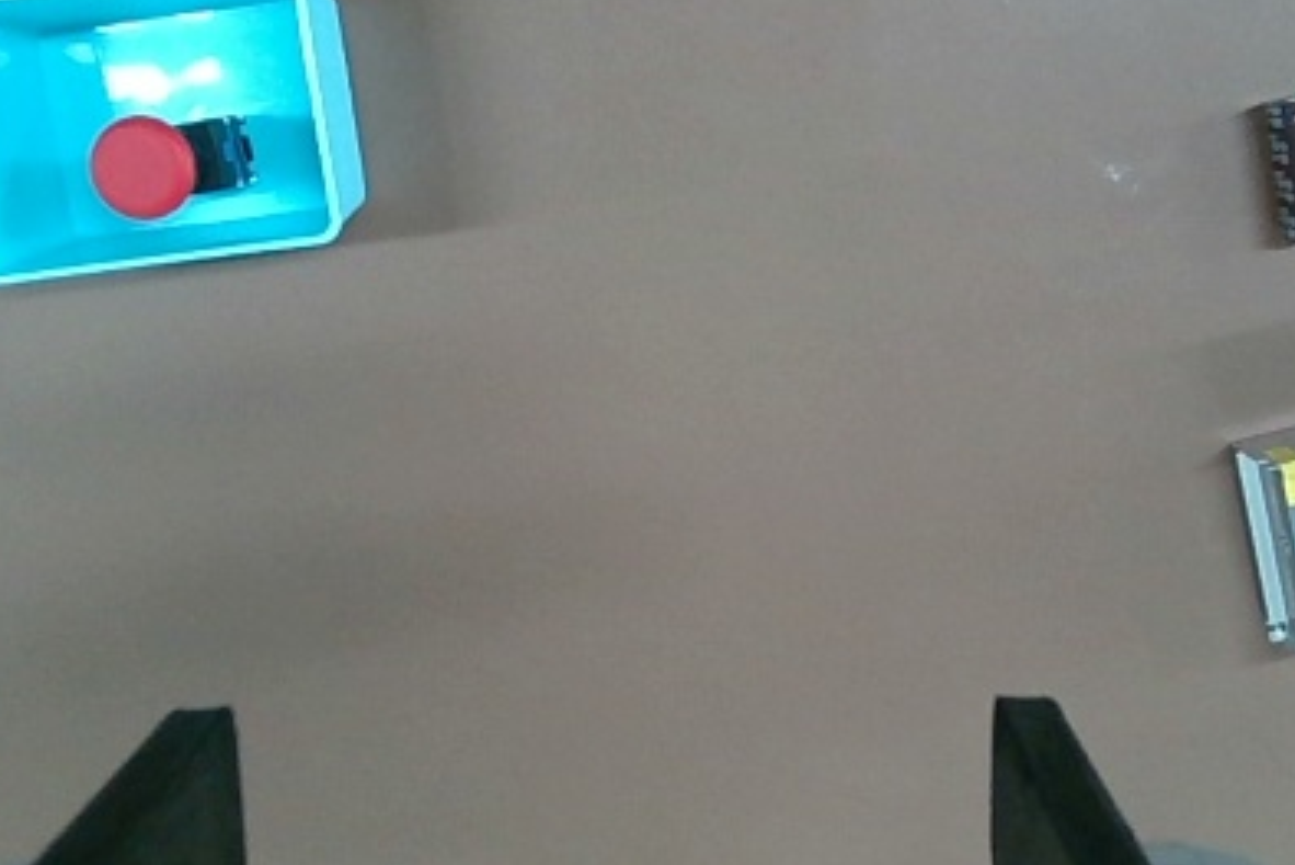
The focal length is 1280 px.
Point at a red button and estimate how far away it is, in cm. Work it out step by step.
Location: (142, 162)
Edges: (93, 167), (195, 167)
Size in the image = 195 − 93 = 102 px
Physical size ≈ 3.7 cm
Depth = focal length × physical size ÷ size in the image = 1280 × 3.7 ÷ 102 = 46.4 cm
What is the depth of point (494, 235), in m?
0.552
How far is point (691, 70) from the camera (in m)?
0.545
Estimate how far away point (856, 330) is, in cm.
56.0
